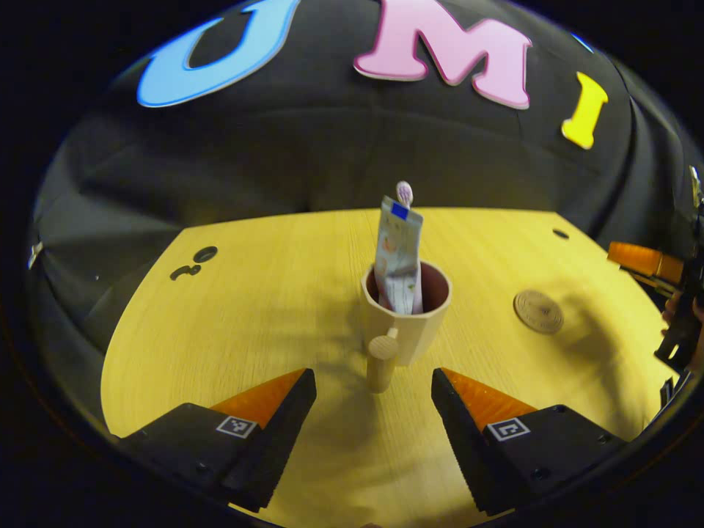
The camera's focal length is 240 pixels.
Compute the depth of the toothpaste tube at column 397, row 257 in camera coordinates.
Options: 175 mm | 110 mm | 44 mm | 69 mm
175 mm
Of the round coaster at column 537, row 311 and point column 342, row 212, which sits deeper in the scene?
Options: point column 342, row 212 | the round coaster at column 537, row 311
point column 342, row 212
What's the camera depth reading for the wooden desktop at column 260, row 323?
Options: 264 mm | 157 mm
264 mm
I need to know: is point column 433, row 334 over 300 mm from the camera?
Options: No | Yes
No
